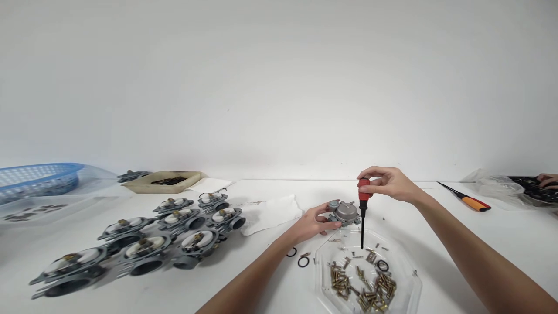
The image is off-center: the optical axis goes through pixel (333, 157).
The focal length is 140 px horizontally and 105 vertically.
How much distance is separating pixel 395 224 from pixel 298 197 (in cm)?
32.5

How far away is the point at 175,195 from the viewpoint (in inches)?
19.98

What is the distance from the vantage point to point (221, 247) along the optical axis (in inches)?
12.57

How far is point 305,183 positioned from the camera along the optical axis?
22.67 inches

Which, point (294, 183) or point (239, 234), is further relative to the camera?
point (294, 183)

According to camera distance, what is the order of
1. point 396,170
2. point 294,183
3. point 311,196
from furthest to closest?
point 294,183, point 311,196, point 396,170

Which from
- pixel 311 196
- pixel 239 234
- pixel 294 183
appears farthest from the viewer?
pixel 294 183

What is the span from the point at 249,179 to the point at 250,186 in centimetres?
6.8

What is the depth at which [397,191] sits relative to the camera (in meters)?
0.26

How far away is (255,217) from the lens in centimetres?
40.4

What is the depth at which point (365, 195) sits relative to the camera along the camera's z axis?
0.937ft

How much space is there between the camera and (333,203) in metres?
0.35

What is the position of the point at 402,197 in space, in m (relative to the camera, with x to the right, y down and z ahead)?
(0.130, 0.101, 0.261)

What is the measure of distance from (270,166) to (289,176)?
215 millimetres

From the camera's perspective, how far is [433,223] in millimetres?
256

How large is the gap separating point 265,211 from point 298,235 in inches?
7.82

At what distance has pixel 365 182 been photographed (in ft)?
0.94

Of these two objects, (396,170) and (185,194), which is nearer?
(396,170)

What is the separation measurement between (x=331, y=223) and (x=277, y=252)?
122 mm

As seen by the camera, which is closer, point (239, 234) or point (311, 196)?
point (239, 234)

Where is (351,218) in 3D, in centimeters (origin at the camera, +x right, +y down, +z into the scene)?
(4.4, 19.5, 33.7)

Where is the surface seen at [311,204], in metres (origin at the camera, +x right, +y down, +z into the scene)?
(-0.073, 0.210, 0.463)

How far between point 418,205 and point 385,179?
0.09m
